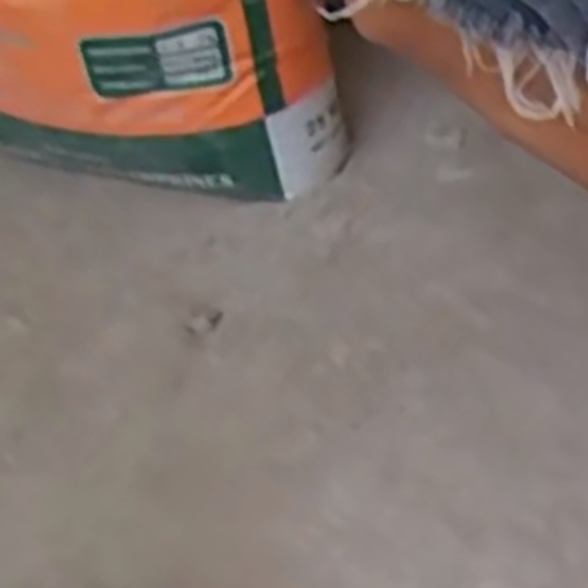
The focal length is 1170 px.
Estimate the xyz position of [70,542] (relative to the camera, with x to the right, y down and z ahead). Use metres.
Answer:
(-0.109, 0.122, 0.600)

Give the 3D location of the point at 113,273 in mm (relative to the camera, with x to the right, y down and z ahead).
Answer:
(-114, -13, 760)

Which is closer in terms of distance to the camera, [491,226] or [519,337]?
[519,337]

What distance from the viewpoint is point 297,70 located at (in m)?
0.759

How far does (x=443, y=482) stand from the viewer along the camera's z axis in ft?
2.066

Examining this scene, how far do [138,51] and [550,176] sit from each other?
0.302 meters

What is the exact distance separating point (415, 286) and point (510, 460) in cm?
15.8

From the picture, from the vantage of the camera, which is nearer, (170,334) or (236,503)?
(236,503)

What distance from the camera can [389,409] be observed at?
0.679 metres

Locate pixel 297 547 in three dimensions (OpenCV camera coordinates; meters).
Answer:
(0.002, 0.126, 0.600)

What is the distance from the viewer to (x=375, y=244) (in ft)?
2.537

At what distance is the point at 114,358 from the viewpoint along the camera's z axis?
27.67 inches

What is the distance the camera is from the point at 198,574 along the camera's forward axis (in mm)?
580

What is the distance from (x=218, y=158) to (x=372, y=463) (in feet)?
0.812

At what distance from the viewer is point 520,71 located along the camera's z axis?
0.371 meters

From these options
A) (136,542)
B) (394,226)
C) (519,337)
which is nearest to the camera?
(136,542)

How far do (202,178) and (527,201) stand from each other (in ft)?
0.735

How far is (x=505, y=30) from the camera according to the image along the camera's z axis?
1.196ft

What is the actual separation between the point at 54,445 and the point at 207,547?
107 millimetres

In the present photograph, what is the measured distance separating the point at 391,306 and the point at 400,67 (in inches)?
9.12

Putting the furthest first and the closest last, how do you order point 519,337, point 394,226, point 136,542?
point 394,226 → point 519,337 → point 136,542

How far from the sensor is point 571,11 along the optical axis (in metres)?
0.353

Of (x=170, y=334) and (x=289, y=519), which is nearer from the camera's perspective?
(x=289, y=519)
